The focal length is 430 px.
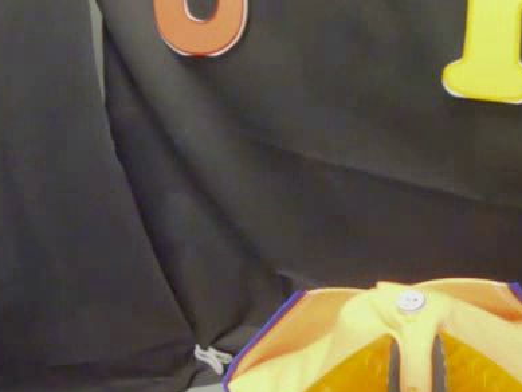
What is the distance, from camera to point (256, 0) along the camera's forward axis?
0.62 meters

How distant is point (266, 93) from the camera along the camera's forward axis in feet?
2.35

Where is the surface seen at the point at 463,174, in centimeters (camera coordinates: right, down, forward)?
(27.6, -3.4, 54.6)

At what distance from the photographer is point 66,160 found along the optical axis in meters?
0.90

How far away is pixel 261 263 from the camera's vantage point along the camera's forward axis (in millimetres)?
1053

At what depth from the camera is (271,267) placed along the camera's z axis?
1029 millimetres

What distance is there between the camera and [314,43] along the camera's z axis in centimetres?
59.5

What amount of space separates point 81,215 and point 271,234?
466 millimetres

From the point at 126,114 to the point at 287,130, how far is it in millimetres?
463

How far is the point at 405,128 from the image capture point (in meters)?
0.57

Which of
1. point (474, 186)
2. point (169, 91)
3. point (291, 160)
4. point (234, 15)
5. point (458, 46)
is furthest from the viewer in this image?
point (169, 91)

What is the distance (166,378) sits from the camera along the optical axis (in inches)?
53.02

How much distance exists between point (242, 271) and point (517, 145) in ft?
2.73

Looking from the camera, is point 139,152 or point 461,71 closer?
point 461,71

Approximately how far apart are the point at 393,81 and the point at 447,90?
7.9 centimetres

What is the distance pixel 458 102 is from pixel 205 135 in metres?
0.54

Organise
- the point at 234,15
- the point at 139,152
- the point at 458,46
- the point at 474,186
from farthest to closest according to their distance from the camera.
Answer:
the point at 139,152
the point at 234,15
the point at 474,186
the point at 458,46

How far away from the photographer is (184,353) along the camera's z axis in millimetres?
1347

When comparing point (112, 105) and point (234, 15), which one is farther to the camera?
point (112, 105)

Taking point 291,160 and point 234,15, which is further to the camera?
point 291,160

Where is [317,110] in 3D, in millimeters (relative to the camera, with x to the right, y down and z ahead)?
(85, -151, 660)

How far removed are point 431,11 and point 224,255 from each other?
87.8 centimetres

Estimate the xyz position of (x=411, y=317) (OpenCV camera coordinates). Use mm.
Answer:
(47, 47, 133)
